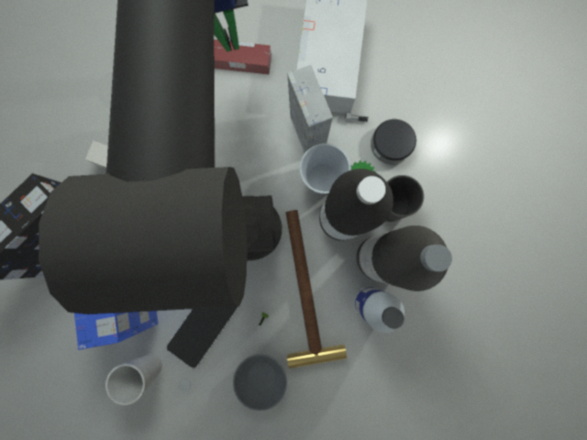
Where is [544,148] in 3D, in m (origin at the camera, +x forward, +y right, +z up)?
(0.730, 0.507, 0.144)

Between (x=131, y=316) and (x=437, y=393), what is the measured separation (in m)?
0.576

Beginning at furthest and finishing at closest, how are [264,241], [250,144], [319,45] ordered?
[250,144] > [319,45] > [264,241]

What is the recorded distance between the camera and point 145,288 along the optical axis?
20.9cm

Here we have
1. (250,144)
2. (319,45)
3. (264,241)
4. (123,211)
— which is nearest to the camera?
(123,211)

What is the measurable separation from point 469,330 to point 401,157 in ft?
1.177

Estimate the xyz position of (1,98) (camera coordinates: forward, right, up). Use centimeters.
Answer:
(76.1, -61.7, 25.6)

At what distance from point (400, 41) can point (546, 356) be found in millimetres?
689

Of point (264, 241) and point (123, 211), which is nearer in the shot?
point (123, 211)

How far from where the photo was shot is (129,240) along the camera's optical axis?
202 mm

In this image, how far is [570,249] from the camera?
0.708 m

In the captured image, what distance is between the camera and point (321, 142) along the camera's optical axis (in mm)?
665

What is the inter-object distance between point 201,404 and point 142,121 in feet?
2.049

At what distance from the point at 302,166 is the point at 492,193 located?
0.390m

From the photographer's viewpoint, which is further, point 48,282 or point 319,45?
point 319,45

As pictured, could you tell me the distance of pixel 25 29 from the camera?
2.549ft

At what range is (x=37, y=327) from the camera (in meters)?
0.710

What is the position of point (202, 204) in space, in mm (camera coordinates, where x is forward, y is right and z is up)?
(206, -52, 9)

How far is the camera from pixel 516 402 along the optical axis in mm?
679

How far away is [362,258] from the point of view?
63.8cm

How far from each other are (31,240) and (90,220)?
0.456 meters

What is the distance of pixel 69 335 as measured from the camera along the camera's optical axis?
2.319ft

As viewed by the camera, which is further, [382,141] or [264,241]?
[382,141]
